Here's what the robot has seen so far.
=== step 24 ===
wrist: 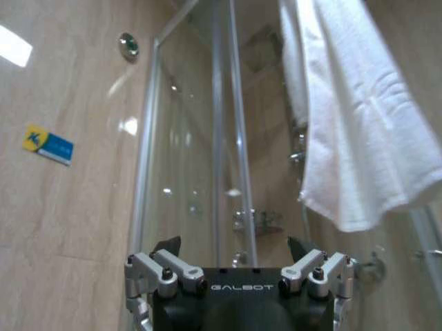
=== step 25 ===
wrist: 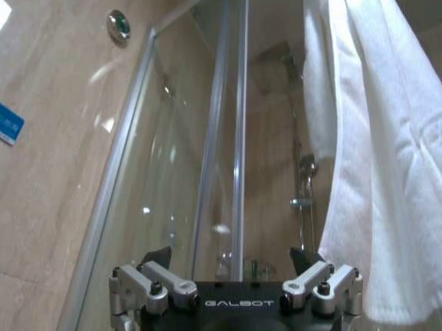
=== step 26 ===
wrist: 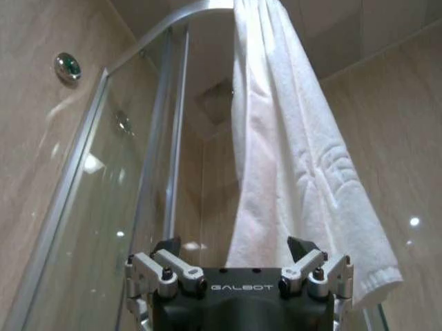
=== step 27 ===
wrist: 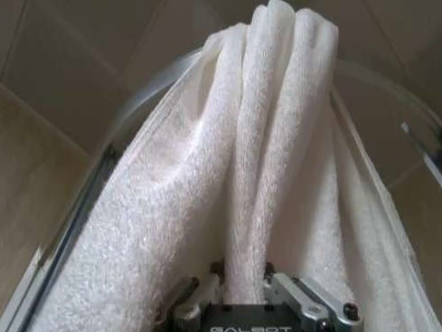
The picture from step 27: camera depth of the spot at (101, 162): 58.2 centimetres
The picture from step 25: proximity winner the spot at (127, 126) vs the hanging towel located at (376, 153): the hanging towel located at (376, 153)
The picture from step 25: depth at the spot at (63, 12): 75.6 centimetres
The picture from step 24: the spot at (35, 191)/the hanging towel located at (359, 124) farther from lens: the spot at (35, 191)
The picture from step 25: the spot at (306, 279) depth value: 13.4 centimetres
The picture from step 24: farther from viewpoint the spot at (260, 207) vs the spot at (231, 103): the spot at (260, 207)
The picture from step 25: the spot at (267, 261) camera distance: 127.6 centimetres
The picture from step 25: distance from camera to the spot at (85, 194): 71.5 centimetres
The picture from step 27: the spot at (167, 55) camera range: 86.2 centimetres
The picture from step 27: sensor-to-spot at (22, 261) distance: 74.0 centimetres
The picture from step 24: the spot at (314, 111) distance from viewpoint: 48.5 centimetres
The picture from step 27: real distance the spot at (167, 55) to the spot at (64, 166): 42.9 centimetres
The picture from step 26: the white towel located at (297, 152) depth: 43.1 centimetres
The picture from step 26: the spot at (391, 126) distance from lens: 113.3 centimetres
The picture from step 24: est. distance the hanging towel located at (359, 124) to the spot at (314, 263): 43.3 centimetres
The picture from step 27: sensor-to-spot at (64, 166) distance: 94.8 centimetres
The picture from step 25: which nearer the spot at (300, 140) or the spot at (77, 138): the spot at (77, 138)
